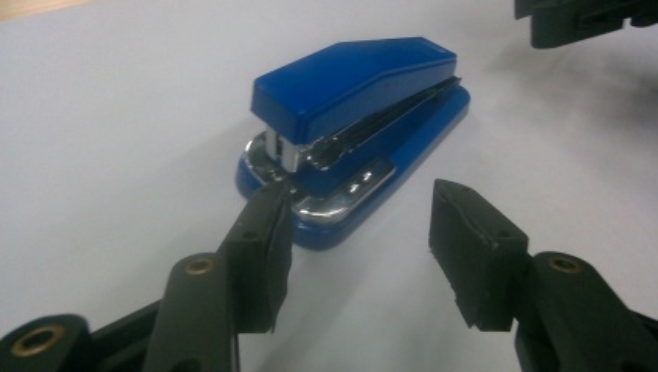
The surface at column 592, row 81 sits 234mm from the camera.
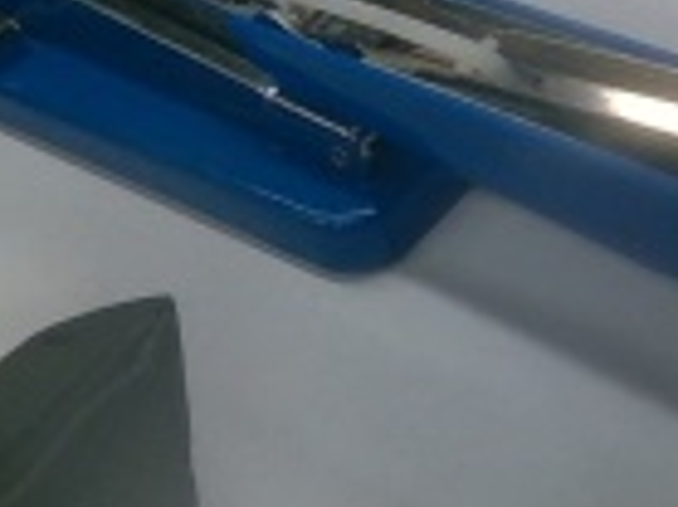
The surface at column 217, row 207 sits 182mm from the camera.
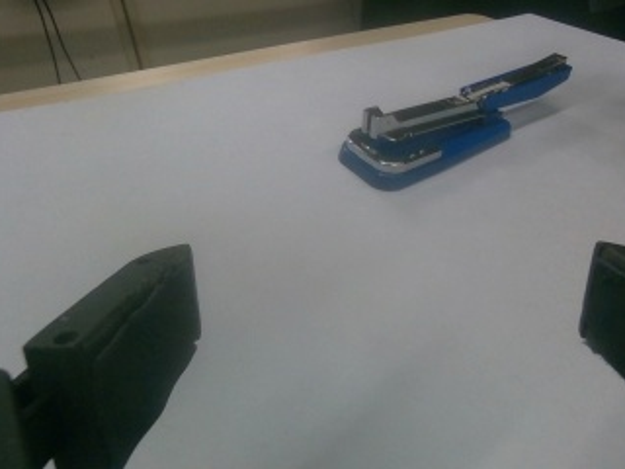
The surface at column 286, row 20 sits 1596mm from the camera.
